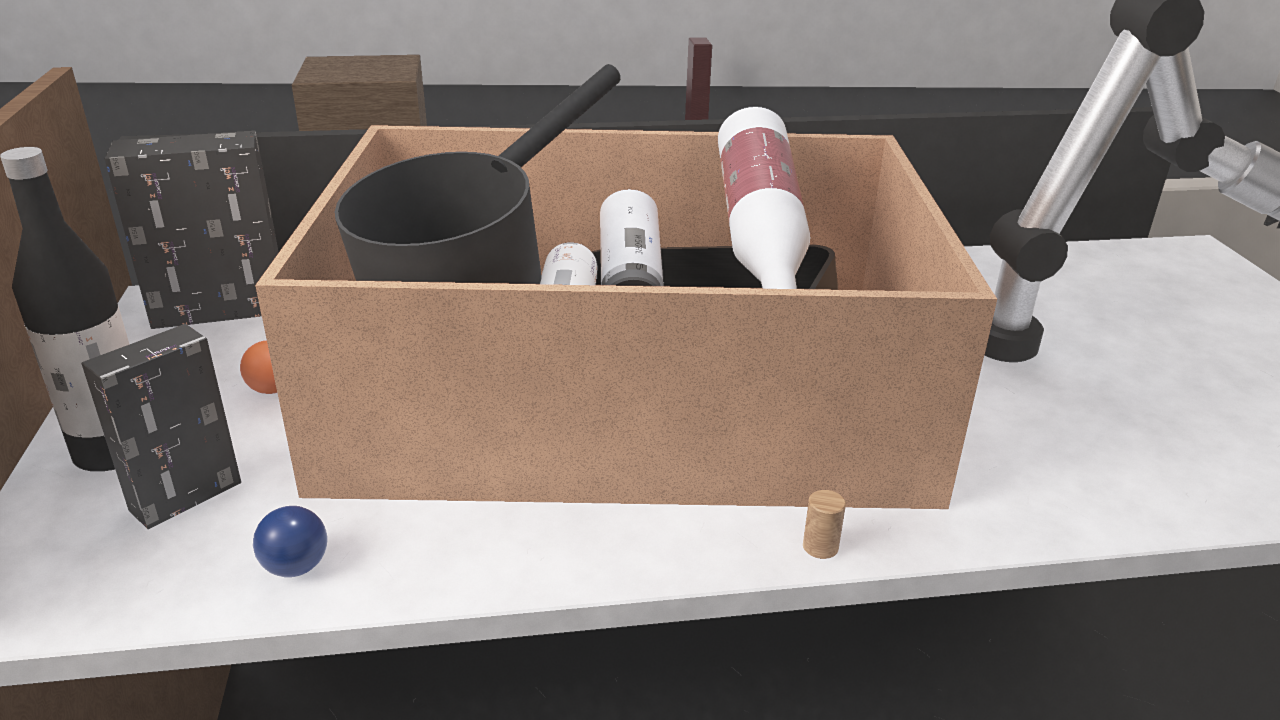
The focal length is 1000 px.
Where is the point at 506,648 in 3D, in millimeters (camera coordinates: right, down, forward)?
(-221, 478, 1658)

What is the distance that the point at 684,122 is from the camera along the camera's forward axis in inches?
56.13

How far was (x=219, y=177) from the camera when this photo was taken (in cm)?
111.3

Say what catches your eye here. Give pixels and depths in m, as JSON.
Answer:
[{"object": "box", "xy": [164, 423], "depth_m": 0.855}, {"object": "ball", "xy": [290, 541], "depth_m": 0.802}]

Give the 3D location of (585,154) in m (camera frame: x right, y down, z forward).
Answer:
(-0.063, -0.237, 1.154)

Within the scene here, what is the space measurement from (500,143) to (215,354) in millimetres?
402

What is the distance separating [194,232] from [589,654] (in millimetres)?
917

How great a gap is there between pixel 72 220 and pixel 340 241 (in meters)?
0.354

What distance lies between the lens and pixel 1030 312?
113.8 cm

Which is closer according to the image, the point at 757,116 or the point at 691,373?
the point at 691,373

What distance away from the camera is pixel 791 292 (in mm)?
814

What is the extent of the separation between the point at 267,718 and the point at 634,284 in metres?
1.008

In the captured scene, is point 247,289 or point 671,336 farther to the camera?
point 247,289

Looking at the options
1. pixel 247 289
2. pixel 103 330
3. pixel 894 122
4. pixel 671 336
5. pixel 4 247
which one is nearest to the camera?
pixel 671 336

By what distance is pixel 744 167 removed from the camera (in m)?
1.012

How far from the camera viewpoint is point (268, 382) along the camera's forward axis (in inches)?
40.87

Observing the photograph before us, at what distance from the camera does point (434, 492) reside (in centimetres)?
91.8

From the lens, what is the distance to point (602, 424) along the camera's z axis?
2.879 feet
